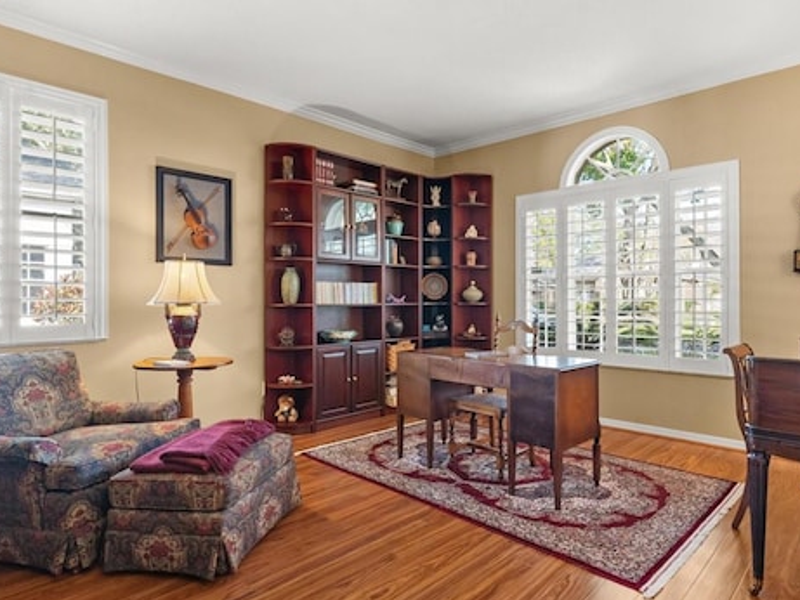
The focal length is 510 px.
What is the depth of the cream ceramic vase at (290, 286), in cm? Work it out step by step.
Edges: (290, 266), (290, 305)
Real size ~ 34.6 cm
Size in the image = 305 - 266 = 39 px
Depth = focal length * real size / size in the image = 510 * 34.6 / 39 = 452.5 cm
